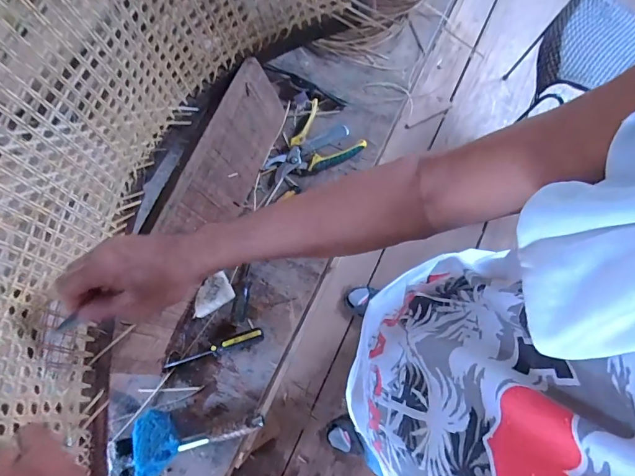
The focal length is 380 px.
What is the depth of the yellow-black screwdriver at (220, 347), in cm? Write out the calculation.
Opposite edges: (163, 368), (263, 332)
Real size across the view ≈ 17.5 cm
Size in pixels = √((263 − 163)² + (368 − 332)²) = 106 px
Depth = focal length × real size ÷ size in pixels = 380 × 17.5 ÷ 106 = 62.7 cm
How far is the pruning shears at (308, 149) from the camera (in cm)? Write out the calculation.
Opposite edges: (317, 103), (262, 170)
Real size across the view ≈ 16.4 cm
Size in pixels = √((317 − 262)² + (170 − 103)²) = 87 px
Depth = focal length × real size ÷ size in pixels = 380 × 16.4 ÷ 87 = 71.6 cm
